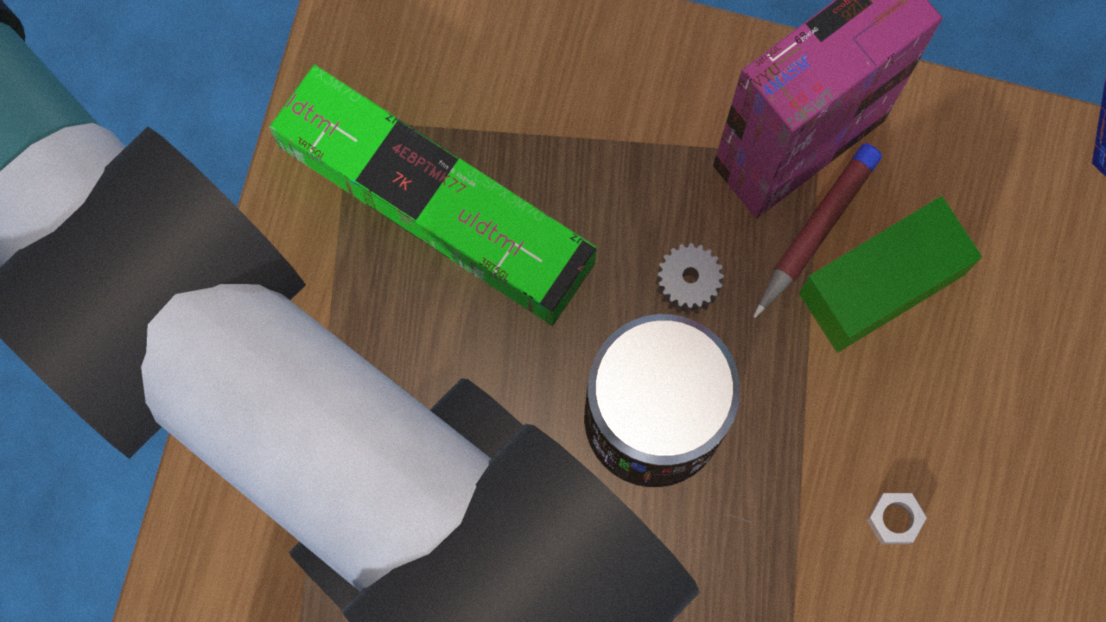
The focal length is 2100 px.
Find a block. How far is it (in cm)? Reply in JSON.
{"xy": [889, 274], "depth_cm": 108.9}
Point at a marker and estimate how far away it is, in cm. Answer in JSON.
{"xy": [821, 222], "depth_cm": 112.8}
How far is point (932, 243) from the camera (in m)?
1.092
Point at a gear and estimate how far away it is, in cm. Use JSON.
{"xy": [692, 267], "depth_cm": 111.5}
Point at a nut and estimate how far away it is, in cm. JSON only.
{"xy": [912, 512], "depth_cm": 110.0}
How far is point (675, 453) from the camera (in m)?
1.007
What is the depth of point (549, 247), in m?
1.096
